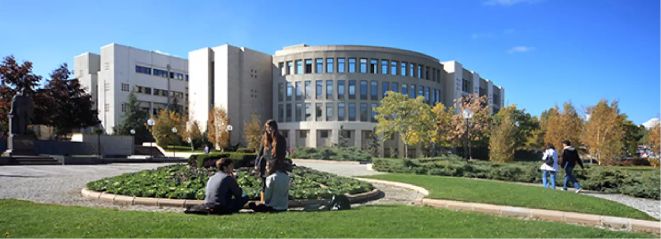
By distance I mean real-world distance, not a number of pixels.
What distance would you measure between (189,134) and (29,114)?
79.9ft

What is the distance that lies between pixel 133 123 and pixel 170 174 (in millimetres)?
52668

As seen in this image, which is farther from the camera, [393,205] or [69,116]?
[69,116]

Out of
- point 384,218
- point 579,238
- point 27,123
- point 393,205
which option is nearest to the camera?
point 579,238

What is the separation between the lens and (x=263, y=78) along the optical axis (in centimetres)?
6016

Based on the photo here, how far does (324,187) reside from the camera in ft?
41.3

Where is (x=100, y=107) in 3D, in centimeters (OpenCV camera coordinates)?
(-3835, -201, 6781)

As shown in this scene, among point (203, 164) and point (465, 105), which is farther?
point (465, 105)

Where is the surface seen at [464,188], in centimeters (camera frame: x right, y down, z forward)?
(408, 209, 1236)

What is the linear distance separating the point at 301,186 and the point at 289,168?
3.74 metres

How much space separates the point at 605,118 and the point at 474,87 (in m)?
39.6

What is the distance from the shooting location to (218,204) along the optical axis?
6988mm

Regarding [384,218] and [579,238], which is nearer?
[579,238]

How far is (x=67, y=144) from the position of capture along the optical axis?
120 ft

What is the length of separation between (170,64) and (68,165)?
4995 centimetres

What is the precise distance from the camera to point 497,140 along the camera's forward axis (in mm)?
25703

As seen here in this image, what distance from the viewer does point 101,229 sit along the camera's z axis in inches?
212

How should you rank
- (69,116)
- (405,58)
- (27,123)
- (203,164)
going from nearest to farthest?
1. (203,164)
2. (27,123)
3. (69,116)
4. (405,58)

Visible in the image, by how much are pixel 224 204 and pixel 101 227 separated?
201 cm

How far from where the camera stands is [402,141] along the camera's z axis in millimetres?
57875

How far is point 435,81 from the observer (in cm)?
6288

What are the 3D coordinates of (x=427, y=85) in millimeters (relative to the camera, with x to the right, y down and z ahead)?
(14624, -5168, 61094)

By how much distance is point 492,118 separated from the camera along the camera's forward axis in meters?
47.7
